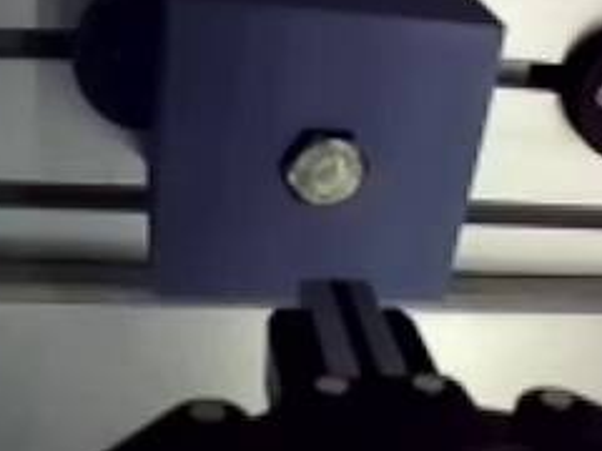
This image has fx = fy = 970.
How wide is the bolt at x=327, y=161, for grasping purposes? 19 millimeters wide.
